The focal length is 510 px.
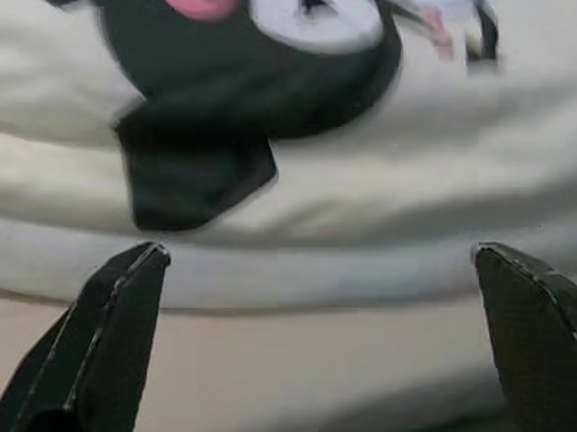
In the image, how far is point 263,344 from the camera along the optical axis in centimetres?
24.1

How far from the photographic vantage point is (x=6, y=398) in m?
0.066

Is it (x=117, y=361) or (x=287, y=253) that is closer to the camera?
(x=117, y=361)

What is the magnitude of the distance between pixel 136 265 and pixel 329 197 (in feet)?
0.512

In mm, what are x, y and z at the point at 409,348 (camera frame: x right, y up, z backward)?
(62, -68, -261)

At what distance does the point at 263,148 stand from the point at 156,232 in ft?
0.197

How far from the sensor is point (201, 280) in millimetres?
231

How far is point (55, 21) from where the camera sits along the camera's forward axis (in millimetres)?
220

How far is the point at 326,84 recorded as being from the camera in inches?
9.20

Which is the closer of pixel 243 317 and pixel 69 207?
pixel 69 207

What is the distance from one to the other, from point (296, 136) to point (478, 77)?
10.1cm

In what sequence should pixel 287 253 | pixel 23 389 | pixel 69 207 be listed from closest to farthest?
pixel 23 389
pixel 69 207
pixel 287 253

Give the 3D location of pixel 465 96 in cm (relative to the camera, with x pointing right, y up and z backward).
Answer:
(9.0, 6.1, -25.7)

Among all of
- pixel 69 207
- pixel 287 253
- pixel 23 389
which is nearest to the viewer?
pixel 23 389

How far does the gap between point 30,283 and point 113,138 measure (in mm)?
71

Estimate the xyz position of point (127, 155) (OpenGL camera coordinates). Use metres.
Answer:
(-0.066, 0.025, -0.208)

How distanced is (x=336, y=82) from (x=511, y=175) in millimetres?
110

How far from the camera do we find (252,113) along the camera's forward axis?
232mm

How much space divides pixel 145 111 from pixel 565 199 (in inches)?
8.97

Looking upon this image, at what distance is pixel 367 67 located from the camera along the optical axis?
9.41 inches

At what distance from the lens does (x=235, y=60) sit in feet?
0.752

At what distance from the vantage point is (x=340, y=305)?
0.829 ft

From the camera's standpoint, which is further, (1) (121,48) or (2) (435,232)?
(2) (435,232)
